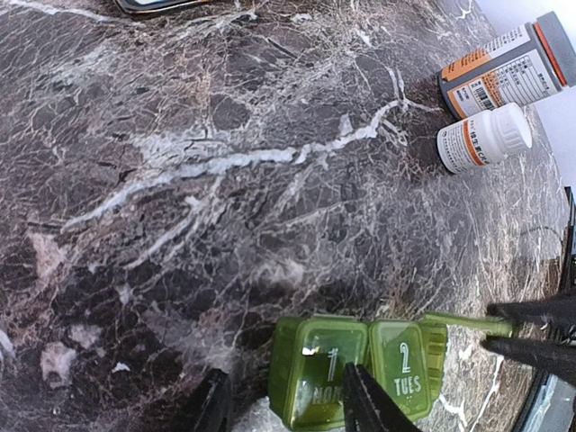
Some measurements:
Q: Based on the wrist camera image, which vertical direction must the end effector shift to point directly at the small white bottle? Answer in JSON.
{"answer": "up"}

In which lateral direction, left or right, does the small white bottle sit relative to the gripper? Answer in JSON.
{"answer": "right"}

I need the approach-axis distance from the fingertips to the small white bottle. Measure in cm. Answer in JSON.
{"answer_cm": 9.0}

